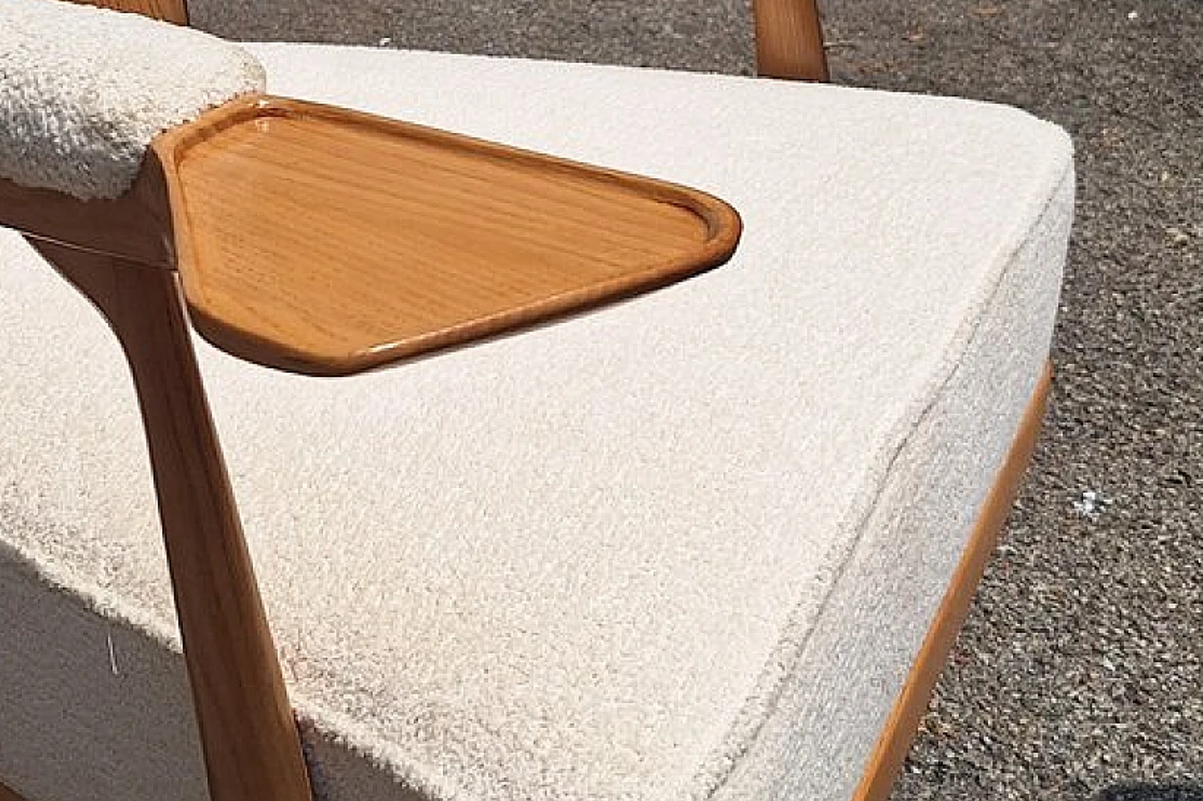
The seat cushion seen at [442, 548]: how much farther than the wooden armrest seen at [404, 233] (centimetres)? Say it as you would aloud.
twenty-two centimetres
Compute the depth difference, point [434, 680] minus point [376, 202]. Report lengths in centimetres. Say it as you would aloud.
seventeen centimetres
dist the wooden armrest seen at [404, 233] to the seat cushion seen at [442, 548] (centimetres)? Say it as you would aloud.
twenty-seven centimetres
What's the range from the camera to point [722, 448] (centimetres)? Say it as you would aloud.
one hundred three centimetres
Judge whether point [548, 673] lies more than 50 centimetres away from the camera. Reply YES or NO.
YES
Please estimate how far point [434, 680] lies from point [376, 202]. Report lengths in centimetres. Say it as you would aloud.
twenty-seven centimetres
